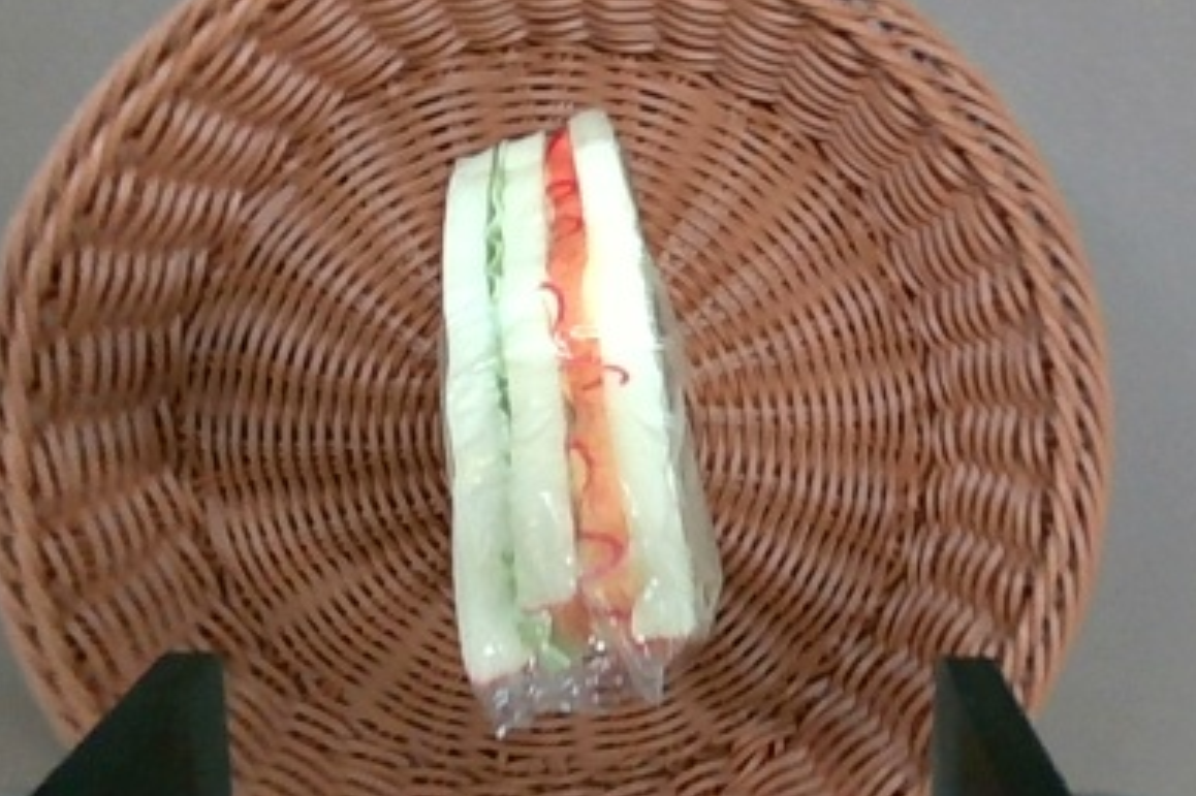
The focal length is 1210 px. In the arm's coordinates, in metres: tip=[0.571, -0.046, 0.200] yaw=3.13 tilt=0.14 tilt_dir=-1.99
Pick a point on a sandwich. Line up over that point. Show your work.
Sandwich: at (571, 432)
Where the gripper would land: (594, 535)
Offset right in the picture ≈ -0.004 m
Offset up in the picture ≈ 0.020 m
Picture right, in the arm's axes = (cos(yaw), sin(yaw)) = (cos(3.13), sin(3.13)) = (-1.000, 0.012)
Picture up, in the arm's axes = (-sin(yaw), cos(yaw)) = (-0.012, -1.000)
Move = offset right × picture right + offset up × picture up = -0.004 × (-1.000, 0.012) + 0.020 × (-0.012, -1.000) = (0.004, -0.020) m
Goal = tip + move = (0.571, -0.046) + (0.004, -0.020) = (0.575, -0.066) m
Length of the move = √(0.004² + (-0.020)²) = 0.02040 m
Lined up before the move (within 0.02 m)? 0.02040 ≥ 0.02, so no
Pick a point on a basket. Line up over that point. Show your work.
Basket: at (237, 308)
Where the gripper would land: (594, 535)
Offset right in the picture ≈ -0.103 m
Offset up in the picture ≈ 0.043 m
Picture right, in the arm's axes = (cos(yaw), sin(yaw)) = (cos(3.13), sin(3.13)) = (-1.000, 0.012)
Picture up, in the arm's axes = (-sin(yaw), cos(yaw)) = (-0.012, -1.000)
Move = offset right × picture right + offset up × picture up = -0.103 × (-1.000, 0.012) + 0.043 × (-0.012, -1.000) = (0.102, -0.044) m
Goal = tip + move = (0.571, -0.046) + (0.102, -0.044) = (0.673, -0.090) m
Length of the move = √(0.102² + (-0.044)²) = 0.111 m
Lined up before the move (within 0.02 m)? 0.111 ≥ 0.02, so no
